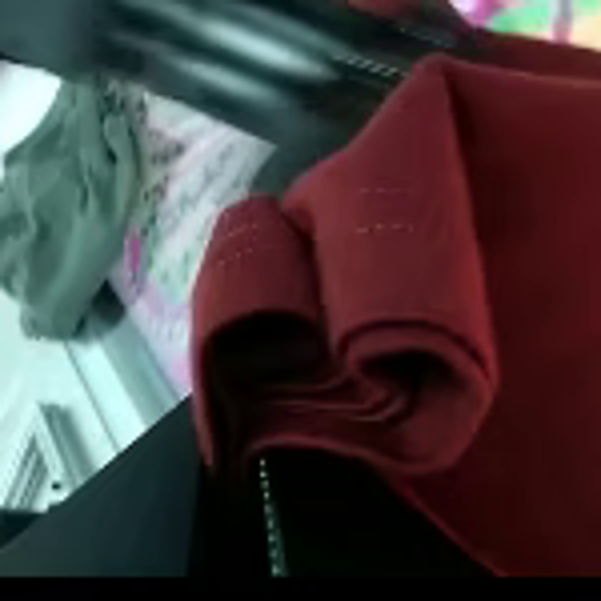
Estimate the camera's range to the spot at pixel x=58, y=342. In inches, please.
37.3 in
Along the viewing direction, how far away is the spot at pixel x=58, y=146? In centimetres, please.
92.5 cm
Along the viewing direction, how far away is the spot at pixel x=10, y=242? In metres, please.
0.903 m
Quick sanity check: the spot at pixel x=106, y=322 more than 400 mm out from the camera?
yes
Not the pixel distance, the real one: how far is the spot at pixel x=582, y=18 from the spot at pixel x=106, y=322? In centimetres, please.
54.5 cm
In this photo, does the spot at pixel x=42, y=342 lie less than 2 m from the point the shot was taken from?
yes
